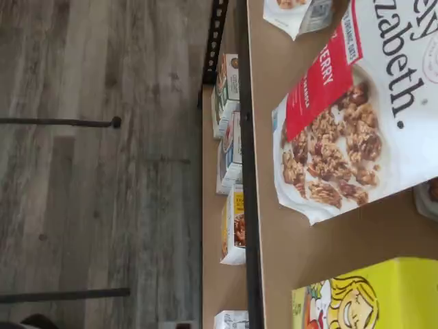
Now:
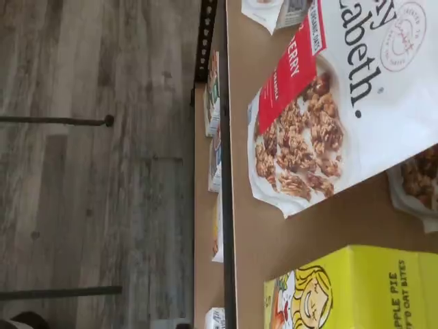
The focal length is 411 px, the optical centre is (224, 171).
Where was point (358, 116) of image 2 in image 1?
[401, 126]
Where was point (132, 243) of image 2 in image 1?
[140, 245]
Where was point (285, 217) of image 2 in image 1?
[311, 224]
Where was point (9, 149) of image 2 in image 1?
[16, 151]
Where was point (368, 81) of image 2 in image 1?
[410, 92]
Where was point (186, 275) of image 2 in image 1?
[194, 277]
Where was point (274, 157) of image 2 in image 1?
[304, 164]
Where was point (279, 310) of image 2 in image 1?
[312, 318]
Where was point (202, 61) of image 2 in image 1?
[210, 63]
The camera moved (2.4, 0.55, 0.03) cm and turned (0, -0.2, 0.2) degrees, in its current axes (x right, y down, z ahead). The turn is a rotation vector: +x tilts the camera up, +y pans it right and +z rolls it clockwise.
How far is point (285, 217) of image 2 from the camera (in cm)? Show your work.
Same point in image 1: (311, 224)
Lens distortion: small
Corrected for the turn = (311, 224) rotated by (0, 0.2, -0.2) degrees = (313, 224)
Shift in x = 313 − 285 = 28 px
Pixels from centre = 313 − 224 = 89 px
Depth = (focal length × move right − pixels from centre × move ahead) ÷ shift = (411 × 2.4 − 89 × 0.03) ÷ 28 = (986.4 − 2.67) ÷ 28 = 983.73 ÷ 28 = 35.1 cm
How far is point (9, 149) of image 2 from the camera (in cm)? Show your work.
Same point in image 1: (16, 151)
Lens distortion: small
Corrected for the turn = (16, 151) rotated by (0, 0.2, -0.2) degrees = (18, 152)
Shift in x = 18 − 9 = 9 px, too small to triangulate
Depth ≈ 111.0 cm
